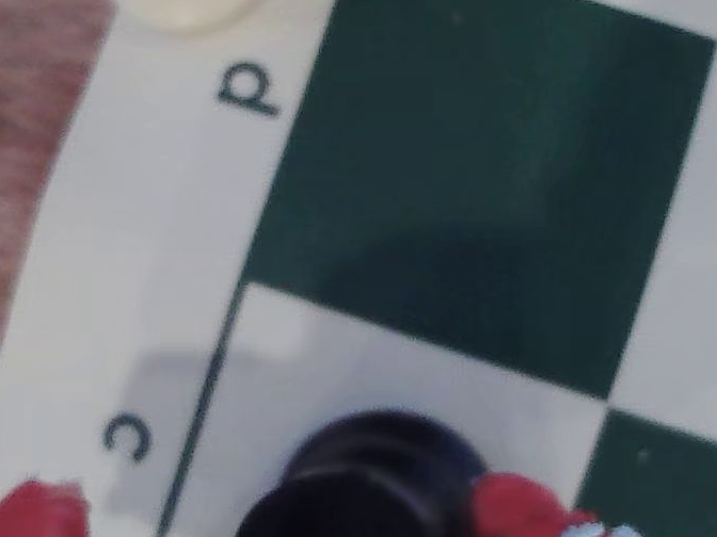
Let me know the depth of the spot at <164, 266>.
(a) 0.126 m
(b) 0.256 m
a
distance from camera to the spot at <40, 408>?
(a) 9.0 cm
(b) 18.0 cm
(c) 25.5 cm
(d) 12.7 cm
d
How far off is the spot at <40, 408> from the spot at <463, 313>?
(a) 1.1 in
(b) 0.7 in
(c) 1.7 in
c
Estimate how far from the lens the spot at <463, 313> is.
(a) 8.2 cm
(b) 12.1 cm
b
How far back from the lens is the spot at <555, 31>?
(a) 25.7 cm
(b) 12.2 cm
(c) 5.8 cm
b
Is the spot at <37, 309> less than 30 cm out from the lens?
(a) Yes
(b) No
a
